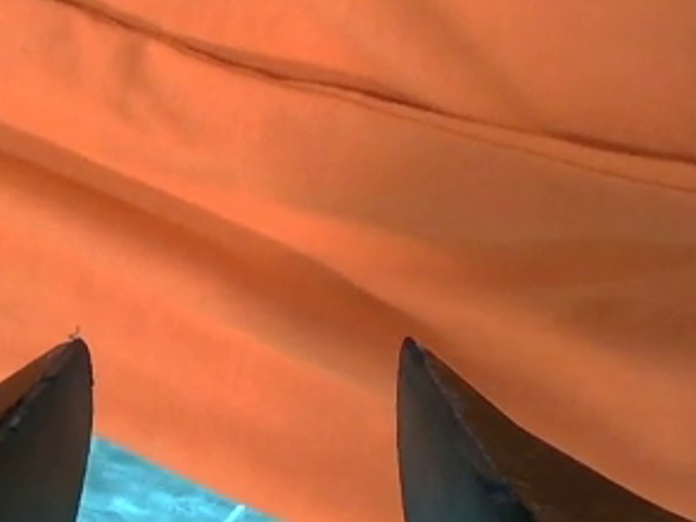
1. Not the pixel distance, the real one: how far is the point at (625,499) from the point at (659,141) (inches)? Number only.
4.2
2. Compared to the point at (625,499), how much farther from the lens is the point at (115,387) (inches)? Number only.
5.4
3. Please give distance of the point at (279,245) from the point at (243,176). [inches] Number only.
0.7
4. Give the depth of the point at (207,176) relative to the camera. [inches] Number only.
7.8
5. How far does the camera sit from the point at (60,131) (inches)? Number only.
7.9
